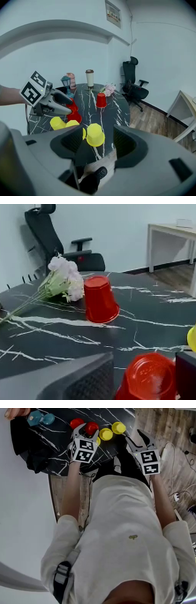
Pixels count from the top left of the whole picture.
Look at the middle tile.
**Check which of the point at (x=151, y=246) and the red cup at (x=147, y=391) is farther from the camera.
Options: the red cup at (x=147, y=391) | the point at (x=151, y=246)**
the point at (x=151, y=246)

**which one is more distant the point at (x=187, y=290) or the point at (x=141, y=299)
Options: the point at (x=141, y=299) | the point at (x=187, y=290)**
the point at (x=187, y=290)

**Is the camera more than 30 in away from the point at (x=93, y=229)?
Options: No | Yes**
Yes

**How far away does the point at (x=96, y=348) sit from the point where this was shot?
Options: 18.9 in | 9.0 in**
9.0 in

